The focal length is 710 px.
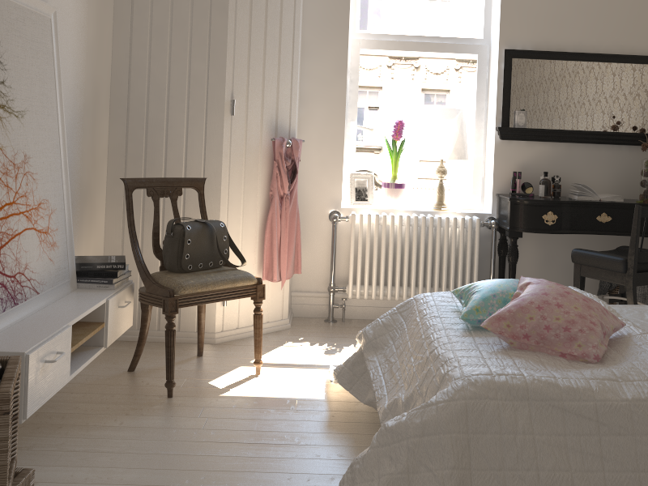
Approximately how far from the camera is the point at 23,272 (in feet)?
8.50

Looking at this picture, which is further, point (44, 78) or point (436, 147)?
point (436, 147)

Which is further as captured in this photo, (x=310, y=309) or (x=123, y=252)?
(x=310, y=309)

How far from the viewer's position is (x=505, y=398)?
1.84 m

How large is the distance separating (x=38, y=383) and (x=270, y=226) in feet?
6.27

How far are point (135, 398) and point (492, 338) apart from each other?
1.60 meters

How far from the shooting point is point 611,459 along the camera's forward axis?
70.1 inches

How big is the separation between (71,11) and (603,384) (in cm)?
265

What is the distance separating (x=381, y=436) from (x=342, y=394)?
1409mm

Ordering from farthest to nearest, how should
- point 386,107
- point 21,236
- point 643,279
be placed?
point 386,107
point 643,279
point 21,236

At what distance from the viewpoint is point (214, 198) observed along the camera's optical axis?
12.6 feet

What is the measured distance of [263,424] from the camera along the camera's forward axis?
9.46 ft

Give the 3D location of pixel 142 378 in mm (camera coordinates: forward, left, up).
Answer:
(3366, 812, -601)

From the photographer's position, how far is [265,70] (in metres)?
3.94

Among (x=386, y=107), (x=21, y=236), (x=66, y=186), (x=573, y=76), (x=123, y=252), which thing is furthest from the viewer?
(x=386, y=107)

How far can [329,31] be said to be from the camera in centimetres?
435

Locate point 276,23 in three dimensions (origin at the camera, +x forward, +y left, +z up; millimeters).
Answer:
(3947, 272, 1237)

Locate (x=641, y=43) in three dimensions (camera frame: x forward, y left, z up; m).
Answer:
(4.32, -2.01, 1.25)

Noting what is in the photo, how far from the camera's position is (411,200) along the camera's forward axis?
4.73 metres

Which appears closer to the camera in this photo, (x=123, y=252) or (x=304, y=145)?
(x=123, y=252)

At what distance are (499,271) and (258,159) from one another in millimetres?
1665

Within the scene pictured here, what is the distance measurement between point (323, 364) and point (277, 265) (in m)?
0.69

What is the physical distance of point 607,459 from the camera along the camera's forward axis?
1.78 meters
